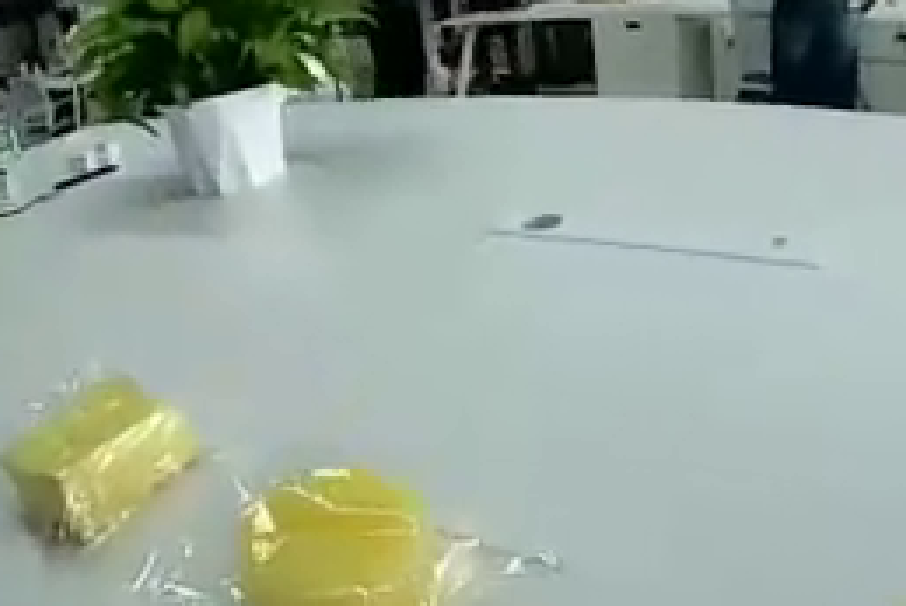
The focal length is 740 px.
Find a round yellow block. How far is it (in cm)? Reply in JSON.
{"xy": [341, 548], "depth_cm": 26.6}
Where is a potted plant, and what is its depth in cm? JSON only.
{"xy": [201, 40], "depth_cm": 74.7}
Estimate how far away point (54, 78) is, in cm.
502.3
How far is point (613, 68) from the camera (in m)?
3.056
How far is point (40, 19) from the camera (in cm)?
512.5
